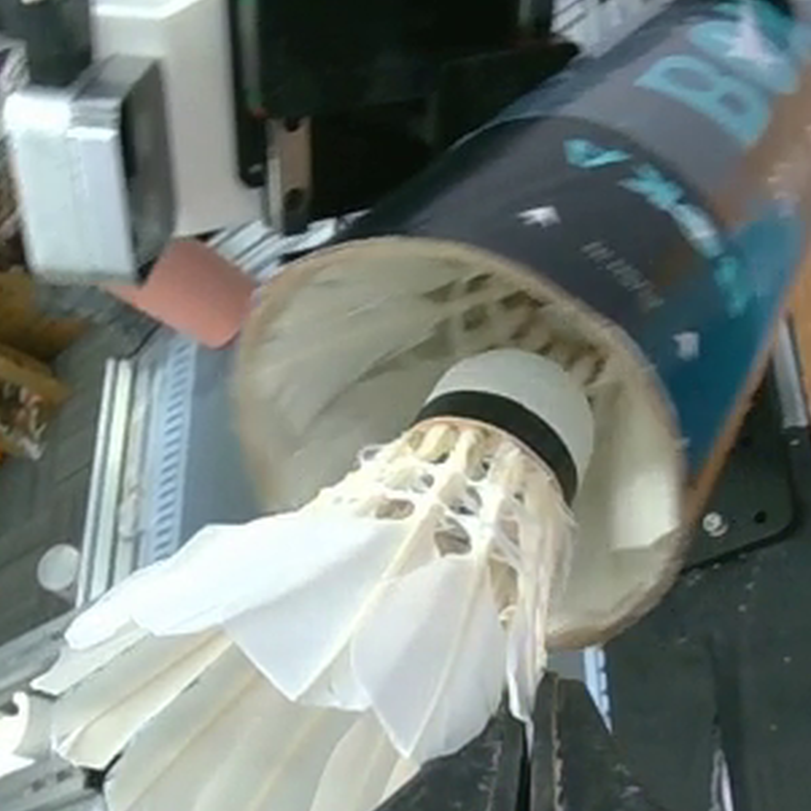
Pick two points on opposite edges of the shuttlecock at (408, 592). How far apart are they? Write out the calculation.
Physical span: about 7.4 cm
Edge pixels: (107, 796), (580, 477)
Span in pixels = sqrt((580 - 107)^2 + (796 - 477)^2) = 571 px
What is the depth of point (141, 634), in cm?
13.7
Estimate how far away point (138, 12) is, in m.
0.246
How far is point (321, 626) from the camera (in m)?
0.131
